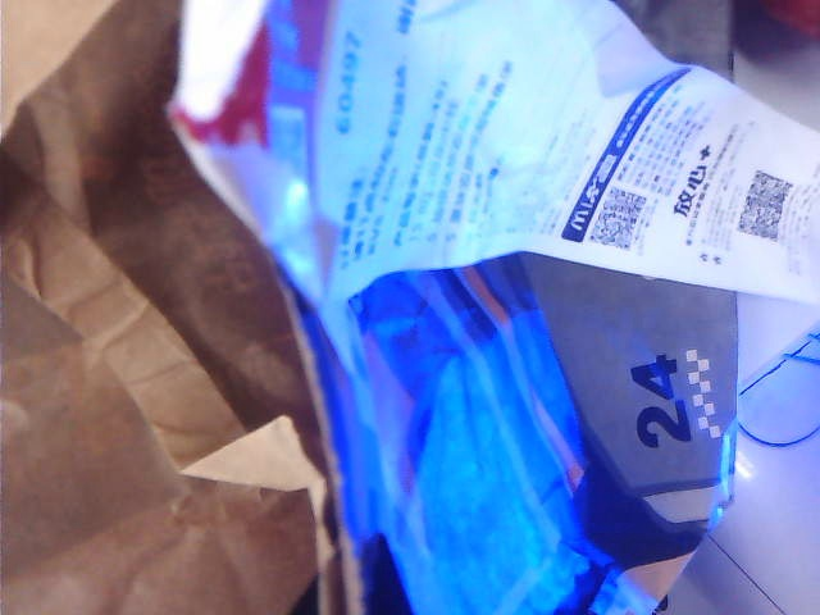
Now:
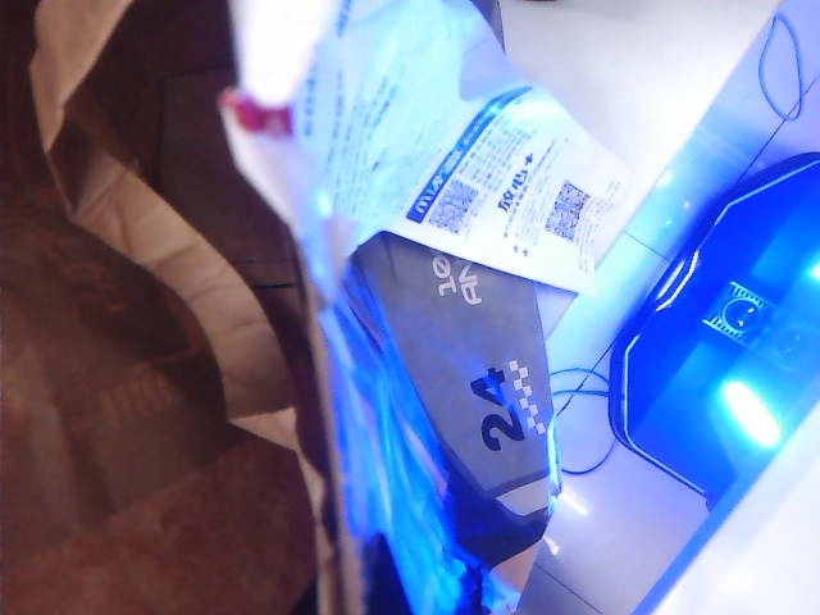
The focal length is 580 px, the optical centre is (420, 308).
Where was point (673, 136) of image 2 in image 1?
out of view
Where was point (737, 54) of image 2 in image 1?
out of view
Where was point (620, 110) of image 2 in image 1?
out of view
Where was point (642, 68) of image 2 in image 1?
out of view
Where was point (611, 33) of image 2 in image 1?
out of view
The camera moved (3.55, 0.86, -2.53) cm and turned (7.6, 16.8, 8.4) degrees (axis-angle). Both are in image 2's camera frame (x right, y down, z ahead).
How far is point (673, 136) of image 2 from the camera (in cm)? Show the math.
Match in image 1: out of view, so can't triangulate
Estimated depth ≈ 31.3 cm
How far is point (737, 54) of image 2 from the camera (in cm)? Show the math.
Match in image 1: out of view, so can't triangulate
Estimated depth ≈ 30.2 cm
